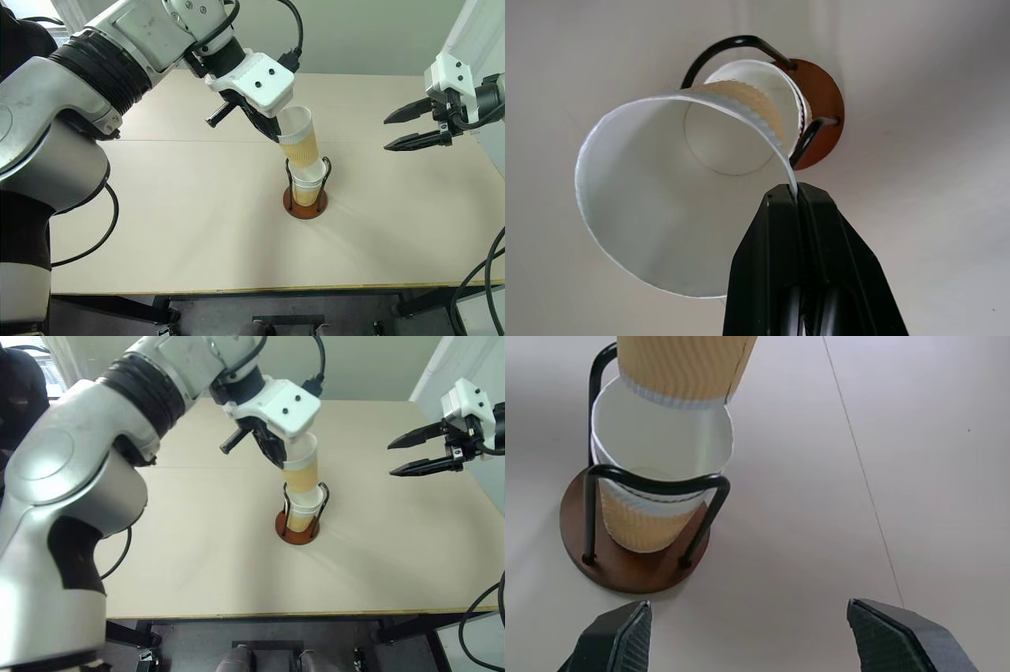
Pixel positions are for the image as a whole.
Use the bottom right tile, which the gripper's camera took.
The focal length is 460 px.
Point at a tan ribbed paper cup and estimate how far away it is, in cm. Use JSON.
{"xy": [686, 340], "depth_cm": 15.9}
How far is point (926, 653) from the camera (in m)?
0.07
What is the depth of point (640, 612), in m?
0.10
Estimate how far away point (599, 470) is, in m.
0.20
